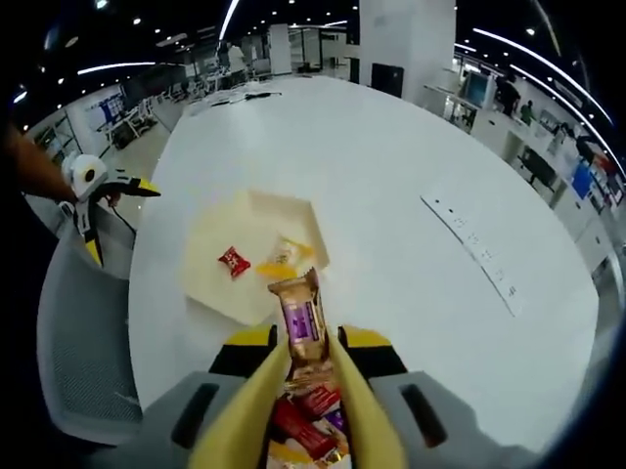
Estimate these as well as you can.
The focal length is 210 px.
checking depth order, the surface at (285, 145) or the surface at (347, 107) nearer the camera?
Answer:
the surface at (285, 145)
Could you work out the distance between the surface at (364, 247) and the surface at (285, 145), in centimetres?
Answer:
36.1 cm
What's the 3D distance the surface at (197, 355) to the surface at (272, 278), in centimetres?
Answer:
14.8 cm
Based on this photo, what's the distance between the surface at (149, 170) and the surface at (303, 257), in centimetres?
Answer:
330.0 cm
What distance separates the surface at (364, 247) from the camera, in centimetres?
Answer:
29.5 cm
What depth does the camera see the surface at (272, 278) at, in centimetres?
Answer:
26.4 cm
